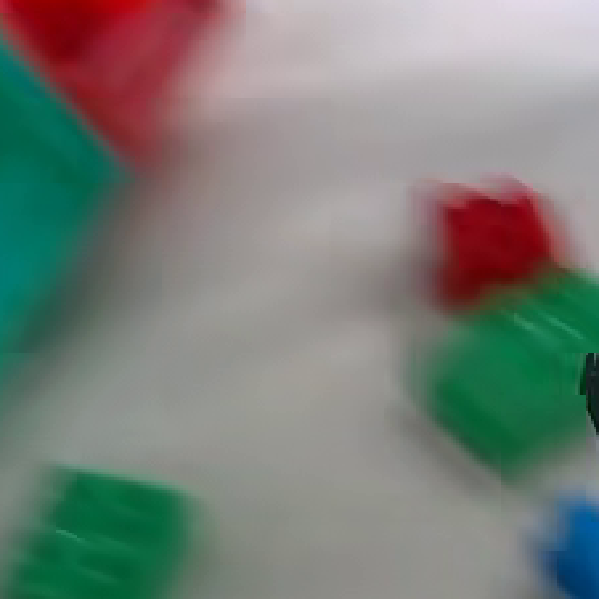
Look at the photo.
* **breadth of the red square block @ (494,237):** 1.3 inches
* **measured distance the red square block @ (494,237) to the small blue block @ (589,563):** 4.3 inches
